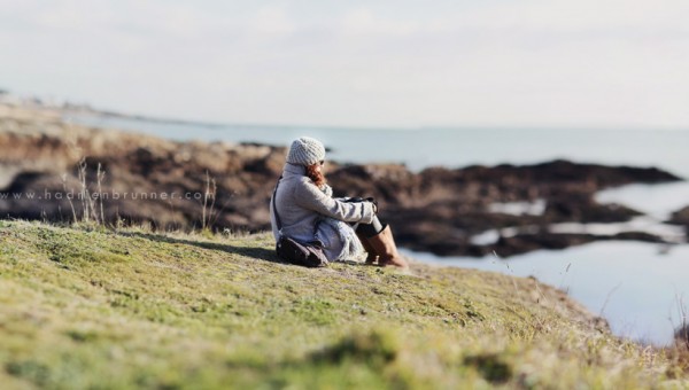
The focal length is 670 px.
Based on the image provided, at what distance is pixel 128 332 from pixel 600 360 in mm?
4495

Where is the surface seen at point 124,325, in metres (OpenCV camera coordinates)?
(-1.88, 1.12, 5.72)

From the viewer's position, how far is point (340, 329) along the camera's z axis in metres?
6.78

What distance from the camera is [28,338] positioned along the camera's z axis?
4762 millimetres

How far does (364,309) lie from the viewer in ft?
27.3

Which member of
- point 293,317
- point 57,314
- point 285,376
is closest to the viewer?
point 285,376

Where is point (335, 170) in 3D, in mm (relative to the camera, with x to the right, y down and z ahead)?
(-523, -1498, 40500)

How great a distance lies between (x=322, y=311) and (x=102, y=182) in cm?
3097

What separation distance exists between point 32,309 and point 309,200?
5.12 metres

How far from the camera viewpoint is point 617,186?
5431 centimetres

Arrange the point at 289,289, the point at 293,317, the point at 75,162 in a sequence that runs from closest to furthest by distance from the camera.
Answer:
the point at 293,317, the point at 289,289, the point at 75,162

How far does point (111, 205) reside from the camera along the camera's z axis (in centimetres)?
3081

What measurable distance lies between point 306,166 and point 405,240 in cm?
2610

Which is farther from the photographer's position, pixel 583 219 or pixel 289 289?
pixel 583 219

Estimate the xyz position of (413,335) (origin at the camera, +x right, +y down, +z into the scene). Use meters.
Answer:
(0.73, 1.48, 7.02)

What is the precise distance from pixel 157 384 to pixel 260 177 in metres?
35.9

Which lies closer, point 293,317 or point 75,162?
point 293,317

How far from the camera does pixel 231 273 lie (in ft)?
30.3

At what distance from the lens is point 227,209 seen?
1367 inches

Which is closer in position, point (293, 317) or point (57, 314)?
point (57, 314)

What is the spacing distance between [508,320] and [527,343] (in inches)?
123

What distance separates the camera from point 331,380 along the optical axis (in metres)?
4.34

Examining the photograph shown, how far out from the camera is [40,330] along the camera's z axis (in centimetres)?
495
